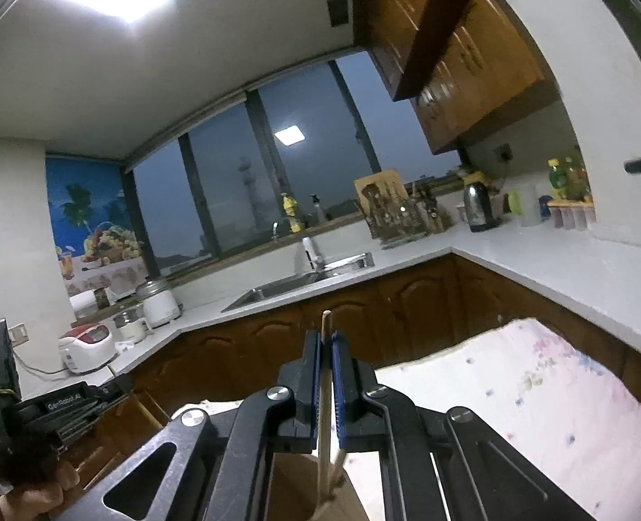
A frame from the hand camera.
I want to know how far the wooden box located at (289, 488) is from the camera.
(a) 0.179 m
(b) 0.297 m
(a)
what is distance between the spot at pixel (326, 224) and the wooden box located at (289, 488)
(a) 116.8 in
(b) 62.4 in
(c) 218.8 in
(b)
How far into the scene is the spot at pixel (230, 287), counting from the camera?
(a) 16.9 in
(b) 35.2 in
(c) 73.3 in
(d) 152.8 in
(c)
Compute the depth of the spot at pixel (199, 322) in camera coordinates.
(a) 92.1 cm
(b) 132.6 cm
(b)
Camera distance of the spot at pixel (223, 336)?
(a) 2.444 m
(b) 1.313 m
(b)
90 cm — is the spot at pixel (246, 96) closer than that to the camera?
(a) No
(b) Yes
(a)
